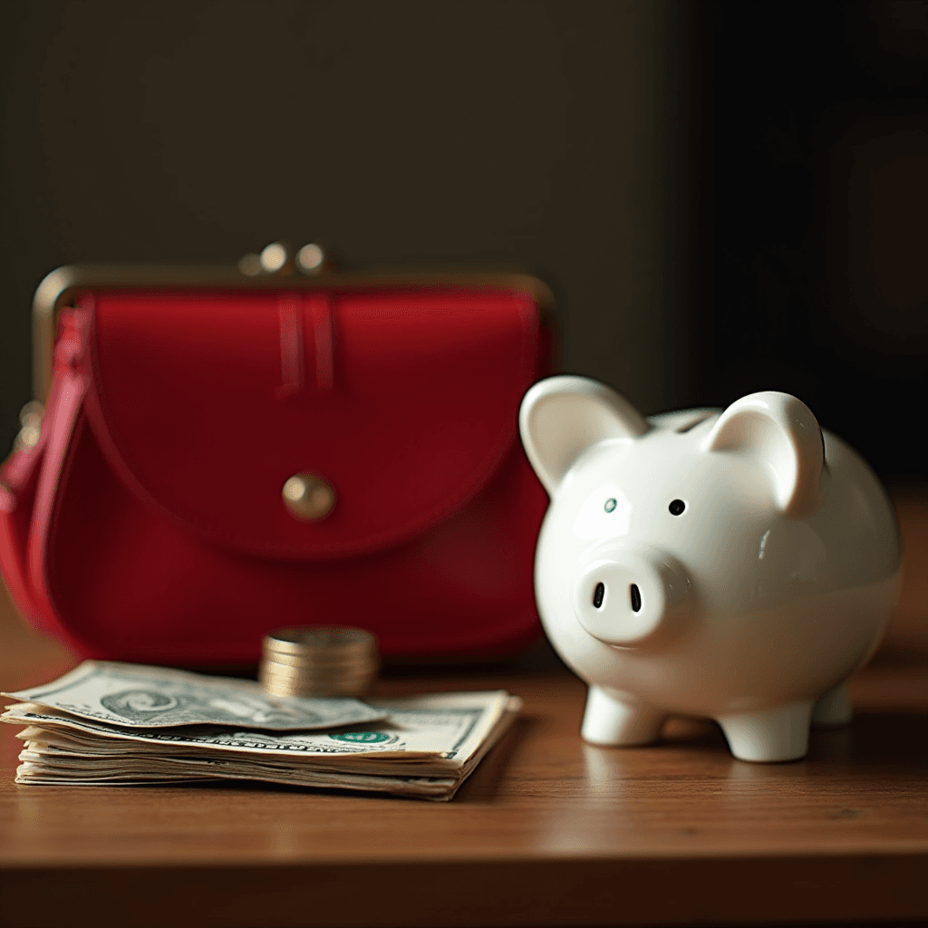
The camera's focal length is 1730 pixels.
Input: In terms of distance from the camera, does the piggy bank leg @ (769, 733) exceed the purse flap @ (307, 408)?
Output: no
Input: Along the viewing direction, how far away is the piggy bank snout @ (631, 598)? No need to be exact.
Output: approximately 37cm
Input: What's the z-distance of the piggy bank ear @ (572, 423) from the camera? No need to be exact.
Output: approximately 41cm
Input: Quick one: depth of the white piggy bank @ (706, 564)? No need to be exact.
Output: approximately 38cm
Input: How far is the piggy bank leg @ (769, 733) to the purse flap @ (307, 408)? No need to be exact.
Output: approximately 16cm
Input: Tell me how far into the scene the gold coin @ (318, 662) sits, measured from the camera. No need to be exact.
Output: approximately 43cm
